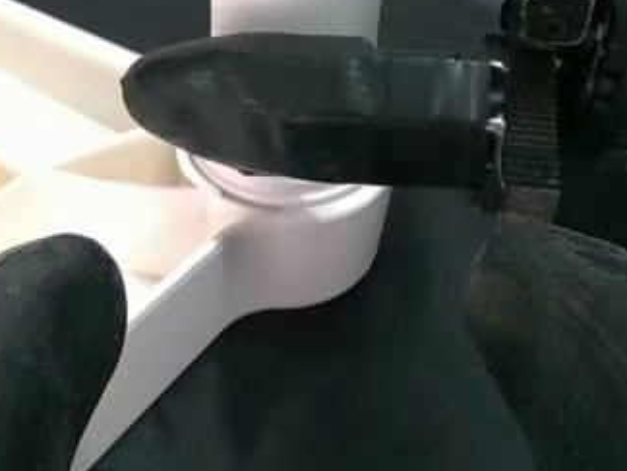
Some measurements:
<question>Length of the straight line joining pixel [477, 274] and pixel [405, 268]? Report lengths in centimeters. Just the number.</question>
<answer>9.8</answer>
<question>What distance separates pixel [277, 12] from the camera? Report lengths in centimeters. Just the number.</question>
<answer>14.5</answer>
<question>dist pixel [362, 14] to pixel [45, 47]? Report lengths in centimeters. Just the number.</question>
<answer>10.6</answer>
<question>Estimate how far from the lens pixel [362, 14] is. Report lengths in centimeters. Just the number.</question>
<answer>15.1</answer>
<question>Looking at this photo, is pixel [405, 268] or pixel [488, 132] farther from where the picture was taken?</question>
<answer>pixel [405, 268]</answer>
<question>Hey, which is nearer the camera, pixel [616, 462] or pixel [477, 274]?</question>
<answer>pixel [616, 462]</answer>
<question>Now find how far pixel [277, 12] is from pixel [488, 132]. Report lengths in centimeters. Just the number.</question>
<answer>4.5</answer>
